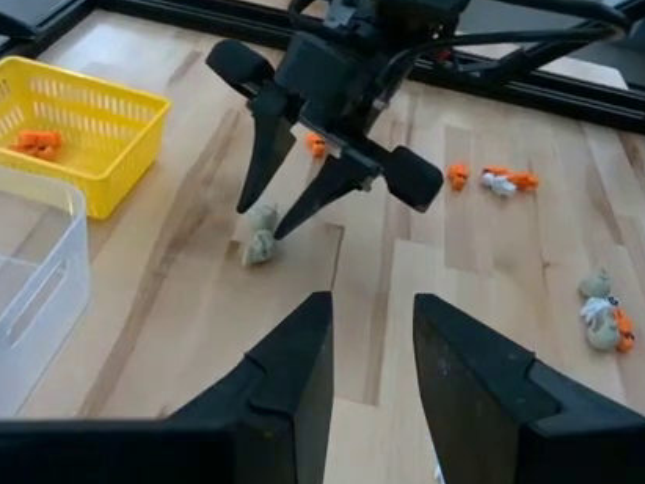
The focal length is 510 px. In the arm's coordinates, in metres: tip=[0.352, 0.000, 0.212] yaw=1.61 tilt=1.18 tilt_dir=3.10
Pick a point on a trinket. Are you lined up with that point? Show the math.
Trinket: at (259, 238)
Spot straight below the gripper: below the picture
Gap right in the picture: about -0.031 m
Gap up in the picture: about 0.212 m
Picture right, in the arm's axes = (cos(yaw), sin(yaw)) = (cos(1.61), sin(1.61)) = (-0.039, 0.999)
Picture up, in the arm's axes = (-sin(yaw), cos(yaw)) = (-0.999, -0.039)
Move = gap right * picture right + gap up * picture up = -0.031 * (-0.039, 0.999) + 0.212 * (-0.999, -0.039) = (-0.211, -0.039) m
Goal = tip + move = (0.352, 0.000) + (-0.211, -0.039) = (0.141, -0.039) m
Length of the move = sqrt((-0.211)^2 + (-0.039)^2) = 0.215 m
Lined up (within 0.02 m)? 0.215 >= 0.02, so no
